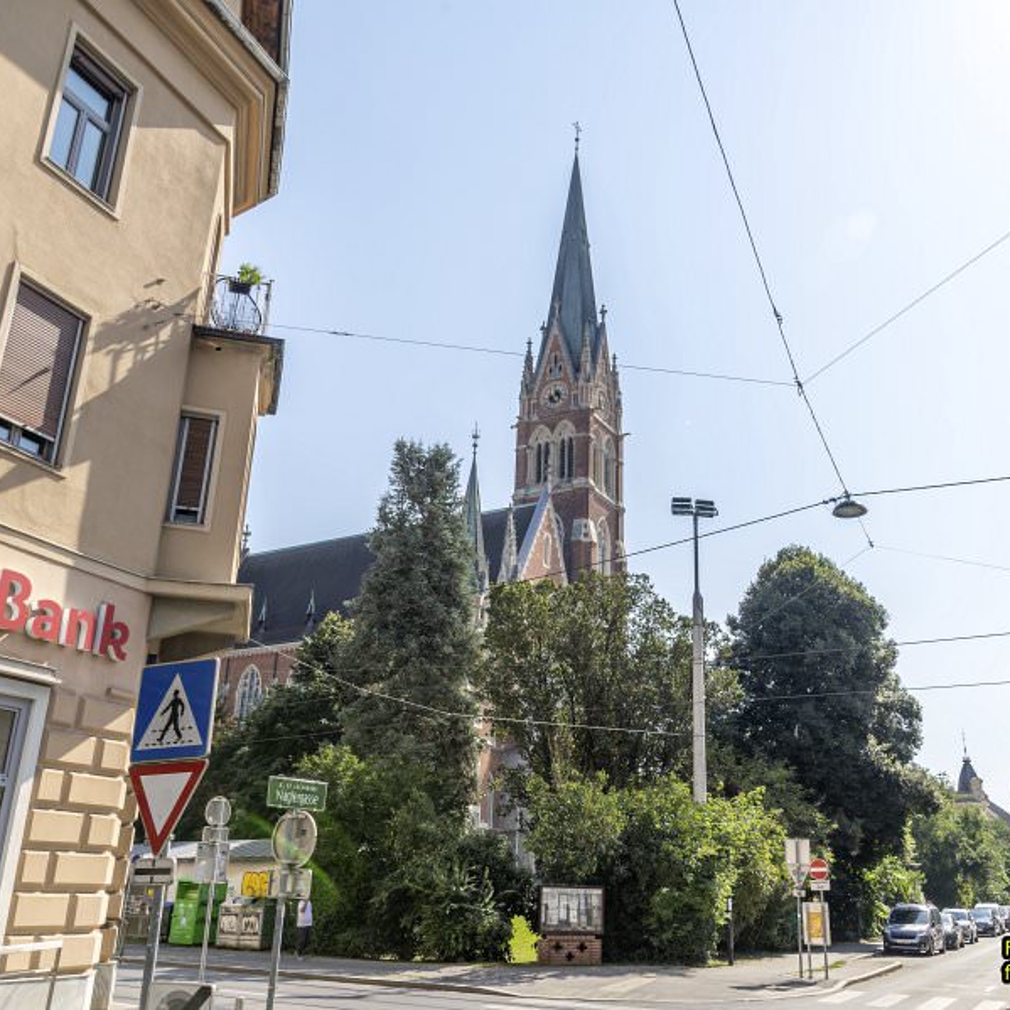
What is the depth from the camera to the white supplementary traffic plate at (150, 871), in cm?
685.9
